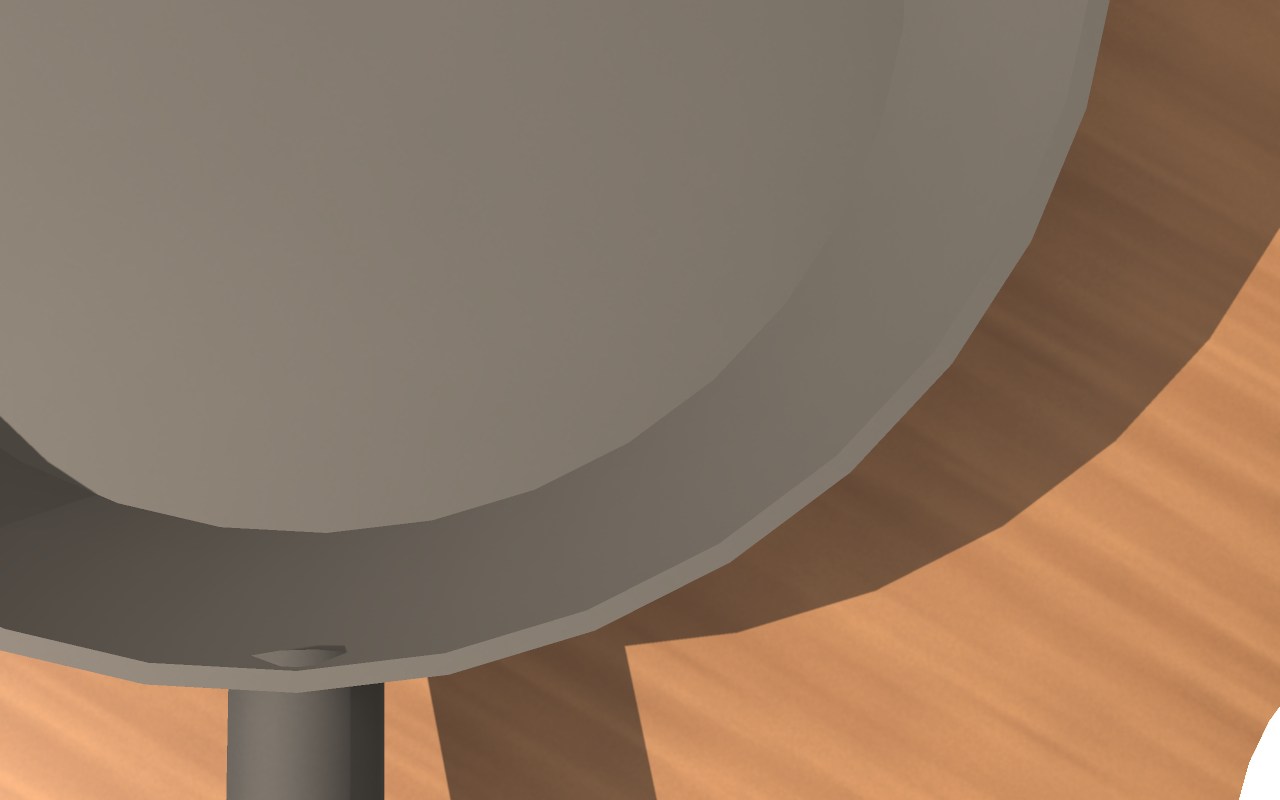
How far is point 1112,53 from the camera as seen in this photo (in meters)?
0.458

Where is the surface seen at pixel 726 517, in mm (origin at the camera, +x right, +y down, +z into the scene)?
(12, 16, 405)

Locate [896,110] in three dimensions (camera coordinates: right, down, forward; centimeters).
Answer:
(4.0, -4.5, 44.9)

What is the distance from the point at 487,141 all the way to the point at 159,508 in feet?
0.249

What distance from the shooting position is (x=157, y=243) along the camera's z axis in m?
0.449

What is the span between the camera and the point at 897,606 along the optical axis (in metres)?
0.443

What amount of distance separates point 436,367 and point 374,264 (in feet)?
0.062

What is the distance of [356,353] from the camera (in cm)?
44.6

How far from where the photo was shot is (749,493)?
0.407m

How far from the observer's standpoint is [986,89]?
42.9cm

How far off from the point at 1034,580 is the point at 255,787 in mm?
126

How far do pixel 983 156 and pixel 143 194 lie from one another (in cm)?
13.0

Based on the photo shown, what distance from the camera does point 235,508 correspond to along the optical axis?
0.442 m

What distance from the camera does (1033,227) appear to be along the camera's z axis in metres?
0.407

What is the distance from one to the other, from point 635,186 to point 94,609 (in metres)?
0.107

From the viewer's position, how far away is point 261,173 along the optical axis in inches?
17.74

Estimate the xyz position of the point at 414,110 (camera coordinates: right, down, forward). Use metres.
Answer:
(-0.035, -0.045, 0.452)

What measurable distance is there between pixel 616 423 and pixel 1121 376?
0.259 feet
